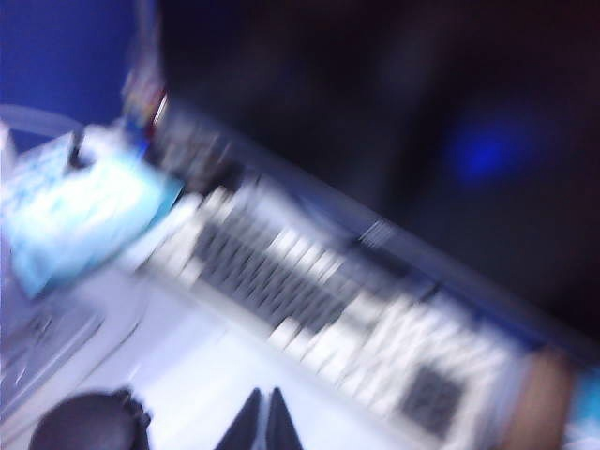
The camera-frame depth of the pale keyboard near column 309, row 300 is 538 mm.
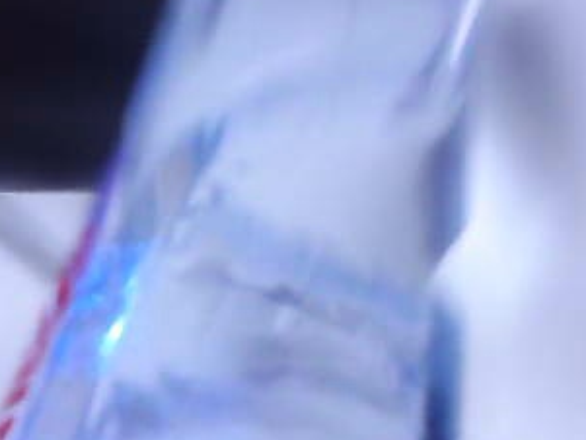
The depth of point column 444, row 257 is 212 mm.
